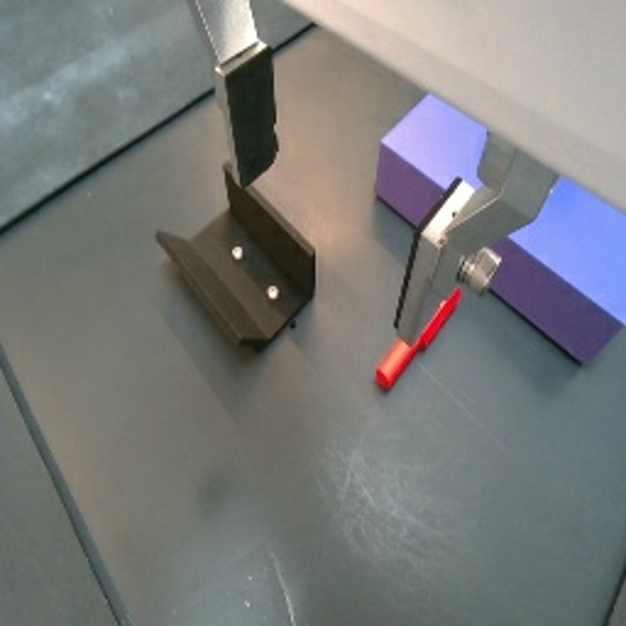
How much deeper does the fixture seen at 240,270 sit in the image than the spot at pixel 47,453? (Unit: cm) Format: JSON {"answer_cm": 6.7}
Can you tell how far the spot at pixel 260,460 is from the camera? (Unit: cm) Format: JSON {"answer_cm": 29.0}
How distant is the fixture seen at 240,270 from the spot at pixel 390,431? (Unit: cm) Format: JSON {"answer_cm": 17.3}
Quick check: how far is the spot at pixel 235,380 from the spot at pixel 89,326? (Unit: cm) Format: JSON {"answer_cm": 14.2}
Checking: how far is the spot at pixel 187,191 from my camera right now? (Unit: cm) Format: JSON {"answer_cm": 41.4}
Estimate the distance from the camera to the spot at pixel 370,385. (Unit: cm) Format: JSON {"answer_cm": 31.7}
